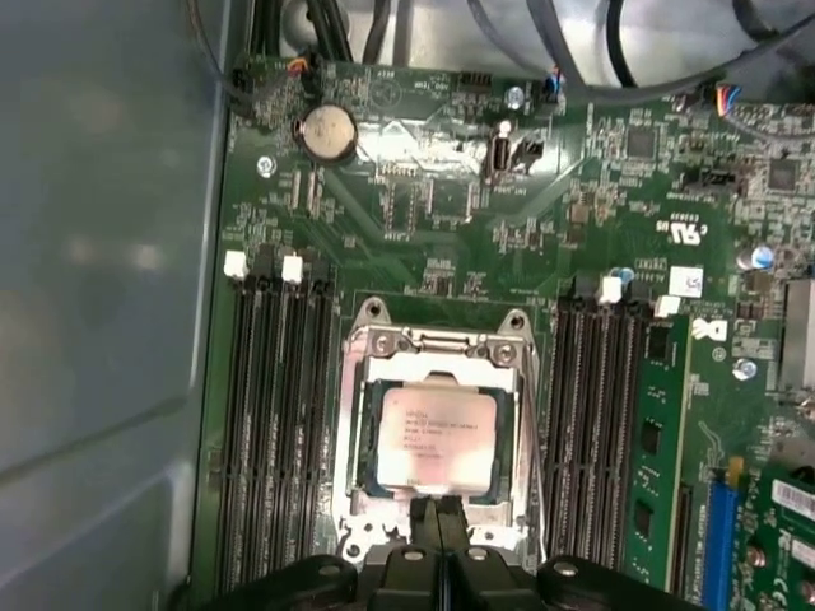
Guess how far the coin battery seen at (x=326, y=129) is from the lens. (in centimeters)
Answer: 19.1 cm
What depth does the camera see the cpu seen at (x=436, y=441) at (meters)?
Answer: 0.189 m
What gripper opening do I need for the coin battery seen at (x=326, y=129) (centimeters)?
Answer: 2.2 cm
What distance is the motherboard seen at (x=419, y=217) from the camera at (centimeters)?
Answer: 19.7 cm
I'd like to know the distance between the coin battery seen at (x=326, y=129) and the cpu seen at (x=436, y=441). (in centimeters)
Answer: 12.4 cm
